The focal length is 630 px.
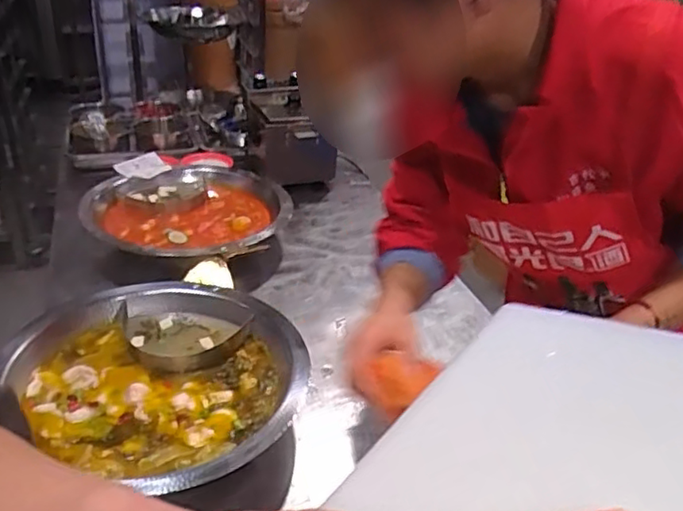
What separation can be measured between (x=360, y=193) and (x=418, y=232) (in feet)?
2.449

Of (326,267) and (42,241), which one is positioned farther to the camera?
(42,241)

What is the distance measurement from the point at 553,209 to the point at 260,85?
1155 millimetres

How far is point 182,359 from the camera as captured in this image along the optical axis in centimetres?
93.2

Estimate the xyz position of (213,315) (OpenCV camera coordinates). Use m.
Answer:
(-0.215, 0.100, 1.052)

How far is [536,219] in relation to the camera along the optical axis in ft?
2.655

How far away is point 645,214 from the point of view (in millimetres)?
730

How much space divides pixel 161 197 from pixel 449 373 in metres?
1.303

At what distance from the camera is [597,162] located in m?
0.732

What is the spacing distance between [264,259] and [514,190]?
68.5cm

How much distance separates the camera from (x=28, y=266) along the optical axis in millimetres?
2667

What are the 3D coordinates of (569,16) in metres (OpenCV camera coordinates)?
(0.245, -0.258, 0.678)

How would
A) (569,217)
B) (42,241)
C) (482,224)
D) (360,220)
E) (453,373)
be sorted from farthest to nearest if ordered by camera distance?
(42,241), (360,220), (482,224), (569,217), (453,373)

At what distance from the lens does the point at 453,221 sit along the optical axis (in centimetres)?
89.4

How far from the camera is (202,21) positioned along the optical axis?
2.664 m

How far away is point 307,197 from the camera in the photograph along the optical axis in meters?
1.667

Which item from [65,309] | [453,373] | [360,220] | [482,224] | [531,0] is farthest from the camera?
[360,220]

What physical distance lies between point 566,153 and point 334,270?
26.90 inches

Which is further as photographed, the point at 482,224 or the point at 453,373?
the point at 482,224

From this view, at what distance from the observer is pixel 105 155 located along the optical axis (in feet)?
5.464

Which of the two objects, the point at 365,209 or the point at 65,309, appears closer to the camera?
the point at 65,309

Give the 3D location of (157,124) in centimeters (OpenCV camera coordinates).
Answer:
(-52.4, -37.5, 179.3)

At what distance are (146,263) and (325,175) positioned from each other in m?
0.615
